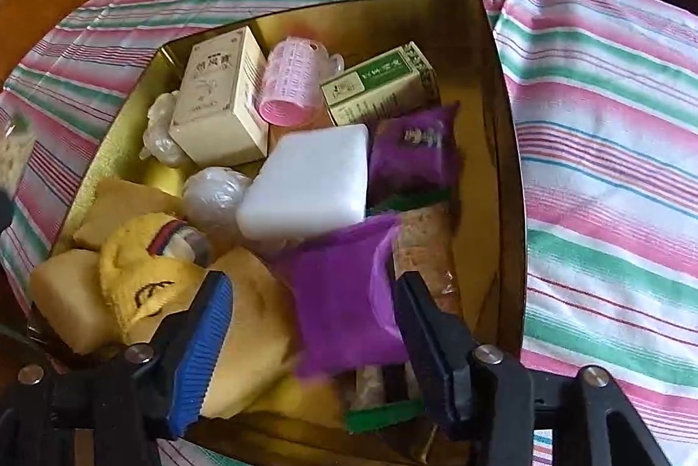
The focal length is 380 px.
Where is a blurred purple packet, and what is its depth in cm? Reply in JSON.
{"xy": [346, 291], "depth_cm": 14.2}
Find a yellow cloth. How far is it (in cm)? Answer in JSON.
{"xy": [147, 277], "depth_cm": 17.4}
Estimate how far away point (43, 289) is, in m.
0.181
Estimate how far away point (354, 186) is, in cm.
17.5
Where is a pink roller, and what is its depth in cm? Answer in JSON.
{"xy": [290, 84], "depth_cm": 25.8}
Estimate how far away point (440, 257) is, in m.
0.172
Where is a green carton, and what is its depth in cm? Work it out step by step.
Location: (377, 84)
Edge pixels: (326, 104), (433, 69)
Size in the image = √((433 − 326)² + (104 − 69)²) = 113 px
Real size ≈ 7.1 cm
Distance from the camera = focal length × real size ÷ size in the image = 380 × 7.1 ÷ 113 = 23.9 cm
